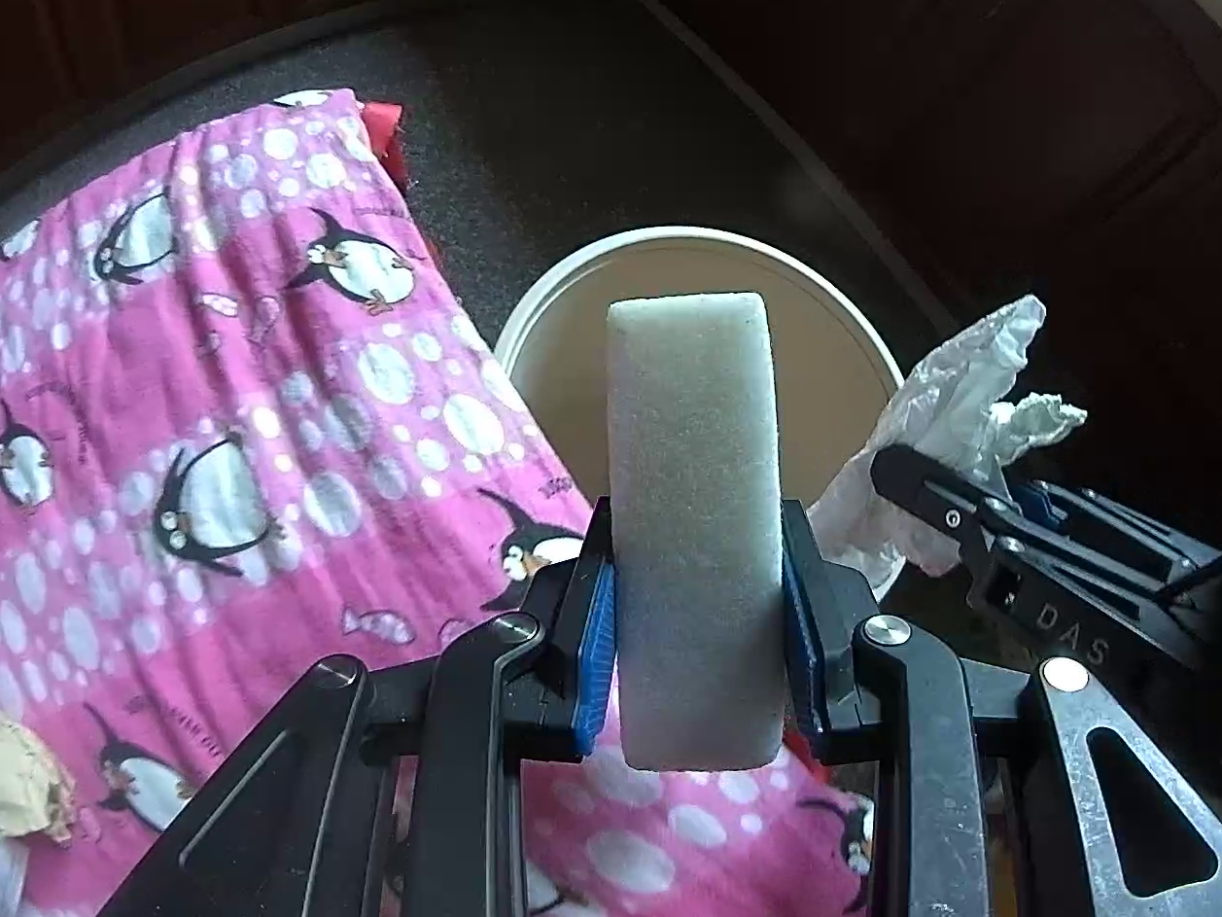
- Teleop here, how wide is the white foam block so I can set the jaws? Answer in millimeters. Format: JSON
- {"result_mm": 28}
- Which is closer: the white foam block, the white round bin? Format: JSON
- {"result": "white foam block"}
